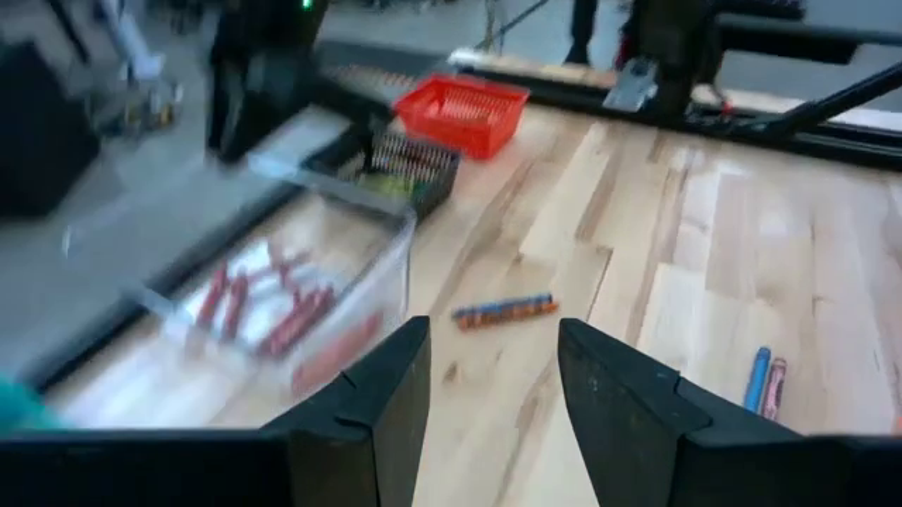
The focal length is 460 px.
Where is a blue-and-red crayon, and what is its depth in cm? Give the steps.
Pixel: (503, 309)
Edge pixels: (455, 320), (556, 301)
Size in pixels = √((556 - 455)² + (320 - 301)²) = 103 px
Actual size ≈ 9.2 cm
Depth = focal length · actual size / size in pixels = 460 · 9.2 / 103 = 41.1 cm
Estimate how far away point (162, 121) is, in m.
2.53
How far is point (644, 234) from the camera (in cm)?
47.8
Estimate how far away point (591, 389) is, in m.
0.09
